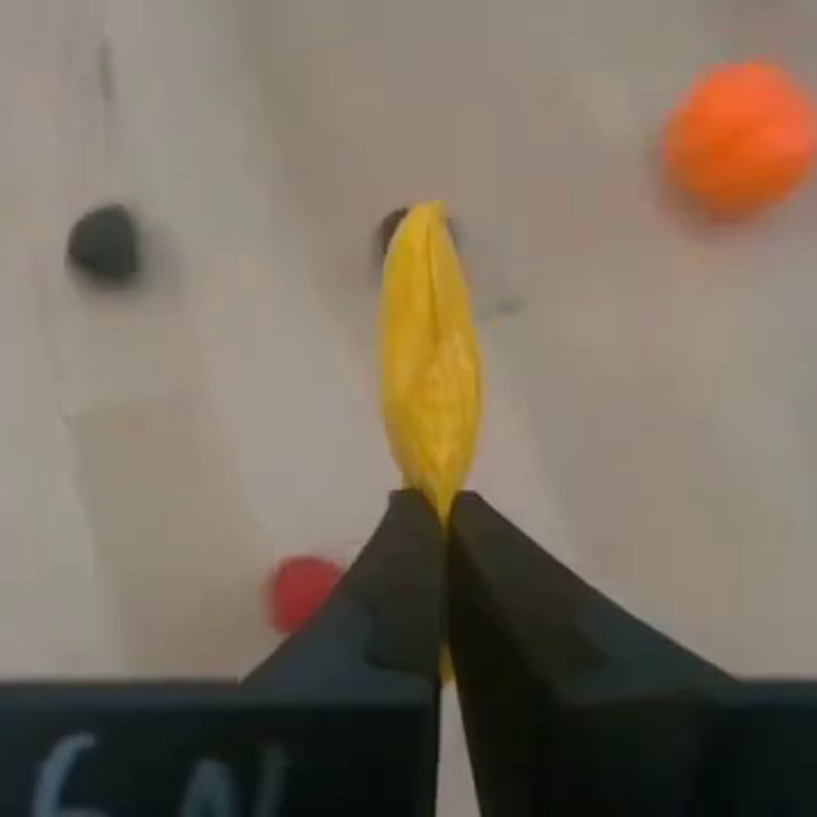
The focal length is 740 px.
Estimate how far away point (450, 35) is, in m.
0.292
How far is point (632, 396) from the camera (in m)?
0.257
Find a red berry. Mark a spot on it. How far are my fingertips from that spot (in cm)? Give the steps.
Where the fingertips would meet: at (453, 526), depth ≈ 10.9 cm
Red berry: at (305, 575), depth ≈ 22.0 cm
Forward = object depth - fingertip depth = 22.0 - 10.9 = 11.1 cm
Right of the fingertips ≈ -3.3 cm
Down from the fingertips ≈ 3.3 cm
Total distance = sqrt(forward^2 + right^2 + down^2) = sqrt(11.1^2 + (-3.3)^2 + 3.3^2) = 12.0 cm
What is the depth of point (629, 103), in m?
0.294
